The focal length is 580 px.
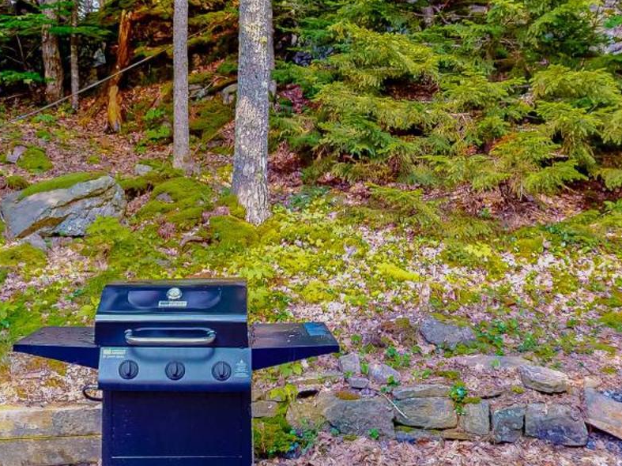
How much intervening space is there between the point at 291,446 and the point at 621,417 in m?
2.06

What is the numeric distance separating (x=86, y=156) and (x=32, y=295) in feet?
14.6

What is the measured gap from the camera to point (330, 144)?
683cm

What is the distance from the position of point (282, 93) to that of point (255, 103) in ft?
9.15

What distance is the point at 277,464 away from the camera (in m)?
3.57

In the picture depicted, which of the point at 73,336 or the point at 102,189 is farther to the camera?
the point at 102,189

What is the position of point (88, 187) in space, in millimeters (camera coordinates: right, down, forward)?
(-2533, -511, 6288)

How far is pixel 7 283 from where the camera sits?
4958 millimetres

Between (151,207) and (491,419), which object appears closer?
(491,419)

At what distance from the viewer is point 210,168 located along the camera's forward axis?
26.8 feet

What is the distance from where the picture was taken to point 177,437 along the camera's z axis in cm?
255

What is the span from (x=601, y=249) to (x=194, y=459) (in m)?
4.52

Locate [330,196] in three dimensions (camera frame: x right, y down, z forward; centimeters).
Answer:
(18, -43, 677)

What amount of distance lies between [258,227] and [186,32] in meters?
3.84

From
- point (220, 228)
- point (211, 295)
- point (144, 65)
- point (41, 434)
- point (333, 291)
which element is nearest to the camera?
point (211, 295)

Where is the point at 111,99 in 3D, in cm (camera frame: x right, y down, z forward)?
(-371, -243, 1028)

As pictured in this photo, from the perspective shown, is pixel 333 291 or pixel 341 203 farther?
pixel 341 203

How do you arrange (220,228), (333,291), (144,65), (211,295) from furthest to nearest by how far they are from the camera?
(144,65)
(220,228)
(333,291)
(211,295)

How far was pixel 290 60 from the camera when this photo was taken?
9965 mm

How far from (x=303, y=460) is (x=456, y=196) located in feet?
11.7

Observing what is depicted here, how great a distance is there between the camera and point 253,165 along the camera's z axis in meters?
6.27

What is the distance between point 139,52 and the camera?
434 inches

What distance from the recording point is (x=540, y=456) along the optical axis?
363 cm
